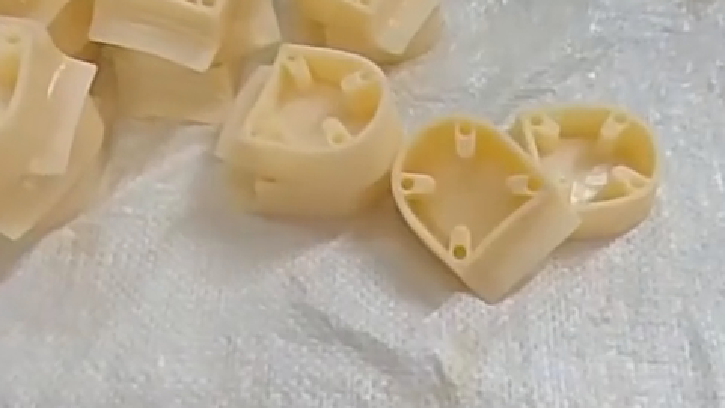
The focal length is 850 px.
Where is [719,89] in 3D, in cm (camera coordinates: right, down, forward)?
(14.6, -4.7, 36.0)

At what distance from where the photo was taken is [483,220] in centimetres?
30.9

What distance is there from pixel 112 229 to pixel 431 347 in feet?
0.406

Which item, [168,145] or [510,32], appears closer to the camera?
[168,145]

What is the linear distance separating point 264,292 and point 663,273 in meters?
0.146

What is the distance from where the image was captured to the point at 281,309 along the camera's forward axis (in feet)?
0.979

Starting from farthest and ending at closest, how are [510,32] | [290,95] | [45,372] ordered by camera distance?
[510,32] > [290,95] > [45,372]

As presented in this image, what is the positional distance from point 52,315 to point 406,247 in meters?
0.129

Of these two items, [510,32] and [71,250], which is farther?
[510,32]

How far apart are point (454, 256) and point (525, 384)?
0.160 ft

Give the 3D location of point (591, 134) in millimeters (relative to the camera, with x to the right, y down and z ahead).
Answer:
(85, -26, 325)

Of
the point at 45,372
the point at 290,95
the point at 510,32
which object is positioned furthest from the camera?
the point at 510,32

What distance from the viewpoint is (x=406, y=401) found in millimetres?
285

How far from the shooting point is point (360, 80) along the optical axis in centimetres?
29.7

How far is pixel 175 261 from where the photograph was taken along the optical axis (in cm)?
30.6

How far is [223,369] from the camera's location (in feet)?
0.939

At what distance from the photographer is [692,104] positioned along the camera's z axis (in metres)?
0.355

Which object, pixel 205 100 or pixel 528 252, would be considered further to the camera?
pixel 205 100

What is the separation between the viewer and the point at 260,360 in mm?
289

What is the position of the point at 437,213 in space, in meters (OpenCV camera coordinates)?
(0.027, 0.003, 0.308)

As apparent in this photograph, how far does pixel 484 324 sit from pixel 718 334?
0.083 m

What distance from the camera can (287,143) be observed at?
29.4cm

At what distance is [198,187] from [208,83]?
44 millimetres
